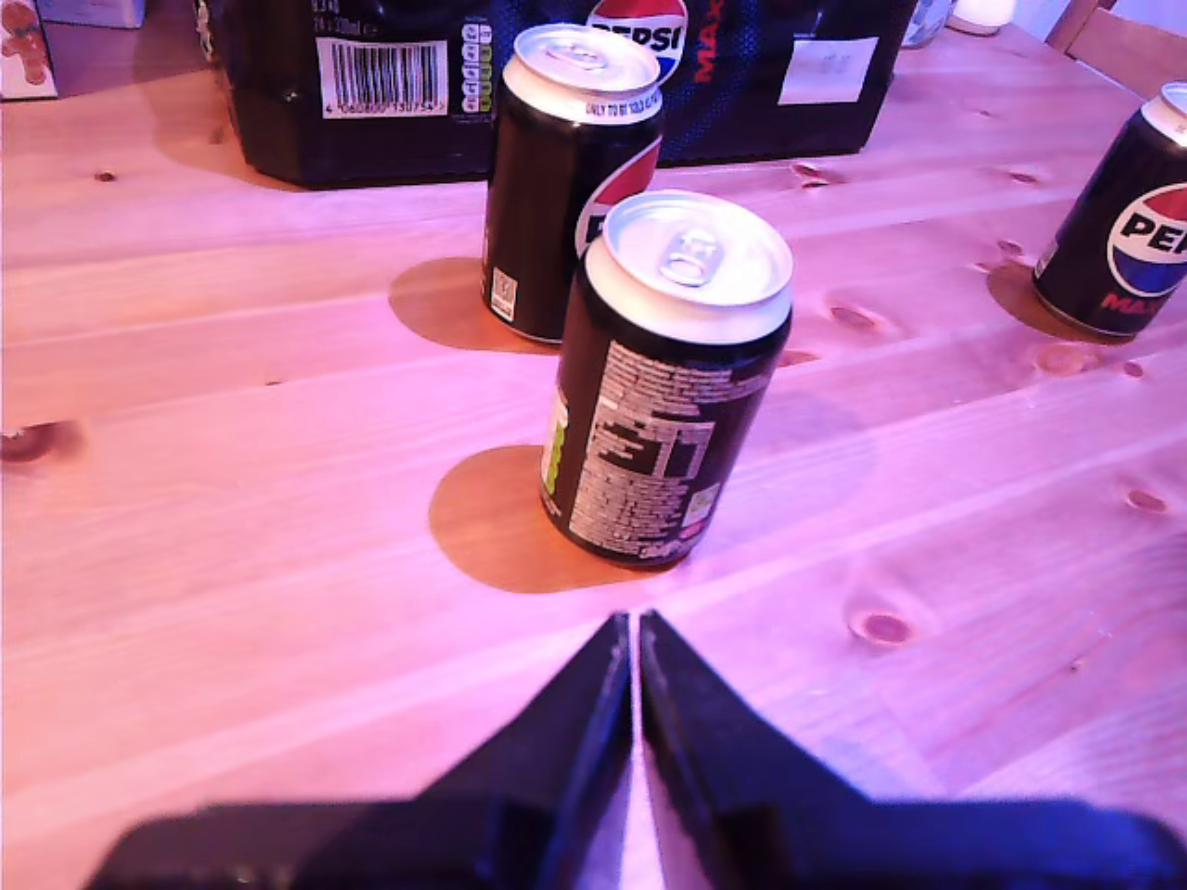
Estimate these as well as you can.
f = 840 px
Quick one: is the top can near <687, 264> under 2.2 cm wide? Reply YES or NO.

NO

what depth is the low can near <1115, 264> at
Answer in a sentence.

The distance between the lens and the low can near <1115, 264> is 37.7 cm.

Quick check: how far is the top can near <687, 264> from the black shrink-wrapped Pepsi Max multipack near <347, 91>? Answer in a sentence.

The black shrink-wrapped Pepsi Max multipack near <347, 91> lies at a distance from the top can near <687, 264> of about 23.5 cm.

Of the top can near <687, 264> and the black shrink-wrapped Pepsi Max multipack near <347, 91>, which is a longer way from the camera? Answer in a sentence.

Depth comparison of the top can near <687, 264> and the black shrink-wrapped Pepsi Max multipack near <347, 91>: the farther is the black shrink-wrapped Pepsi Max multipack.

